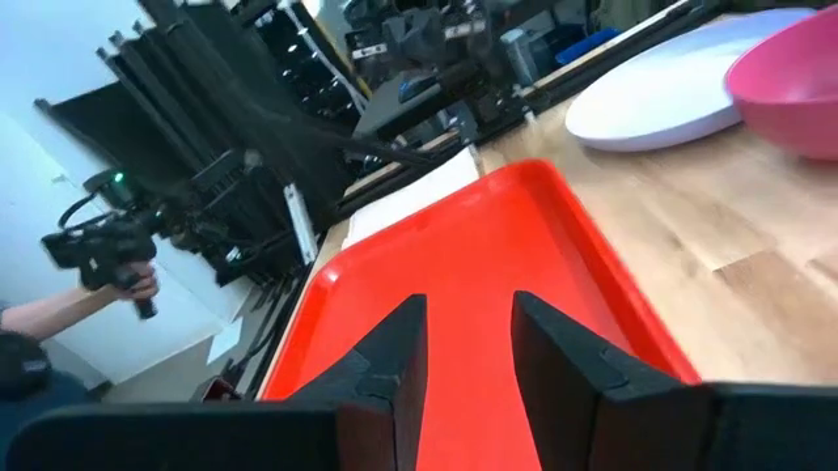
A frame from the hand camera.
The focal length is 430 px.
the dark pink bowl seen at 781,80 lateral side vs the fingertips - right
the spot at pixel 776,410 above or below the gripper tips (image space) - below
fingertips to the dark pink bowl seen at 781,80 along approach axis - 26.3 cm
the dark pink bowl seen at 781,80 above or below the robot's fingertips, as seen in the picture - above
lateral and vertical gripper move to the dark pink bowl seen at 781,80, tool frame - 27.1 cm to the right, 5.5 cm up
